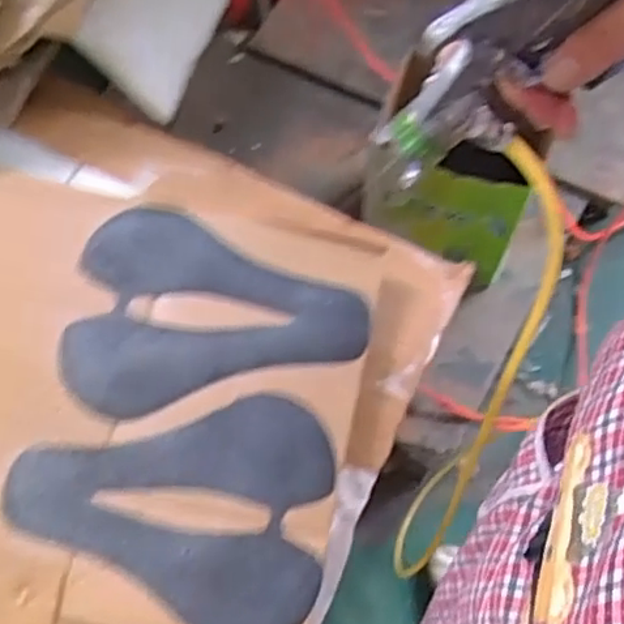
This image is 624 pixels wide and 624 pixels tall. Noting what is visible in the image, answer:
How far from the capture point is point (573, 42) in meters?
0.344

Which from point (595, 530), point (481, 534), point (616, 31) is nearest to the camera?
point (595, 530)

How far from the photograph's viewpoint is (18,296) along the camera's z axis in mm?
679

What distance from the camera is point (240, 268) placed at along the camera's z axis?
0.656m

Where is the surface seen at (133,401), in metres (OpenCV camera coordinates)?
(-0.143, 0.072, 0.618)

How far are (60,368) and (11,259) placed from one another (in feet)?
0.368

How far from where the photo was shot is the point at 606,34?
0.342m

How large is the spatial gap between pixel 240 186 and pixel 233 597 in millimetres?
374

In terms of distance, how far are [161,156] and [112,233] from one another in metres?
0.119

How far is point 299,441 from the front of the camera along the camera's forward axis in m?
0.602

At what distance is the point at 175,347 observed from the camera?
0.634 meters

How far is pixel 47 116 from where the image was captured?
0.732 meters

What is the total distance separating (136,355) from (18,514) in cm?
15.1

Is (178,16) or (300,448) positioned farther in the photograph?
(178,16)

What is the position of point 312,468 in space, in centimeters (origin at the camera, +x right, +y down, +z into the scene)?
(0.1, 12.2, 59.2)

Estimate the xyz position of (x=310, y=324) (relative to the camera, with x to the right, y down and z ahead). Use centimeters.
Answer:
(-0.1, 1.1, 64.0)

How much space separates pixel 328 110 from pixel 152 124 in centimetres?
73.1

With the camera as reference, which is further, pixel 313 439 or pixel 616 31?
pixel 313 439

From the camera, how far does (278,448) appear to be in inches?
23.72

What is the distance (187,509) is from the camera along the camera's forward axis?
0.584m

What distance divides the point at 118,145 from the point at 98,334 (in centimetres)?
20.2

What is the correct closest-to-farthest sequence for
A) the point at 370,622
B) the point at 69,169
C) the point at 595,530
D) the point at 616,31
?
the point at 595,530 < the point at 616,31 < the point at 69,169 < the point at 370,622

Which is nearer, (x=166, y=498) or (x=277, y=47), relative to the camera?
(x=166, y=498)
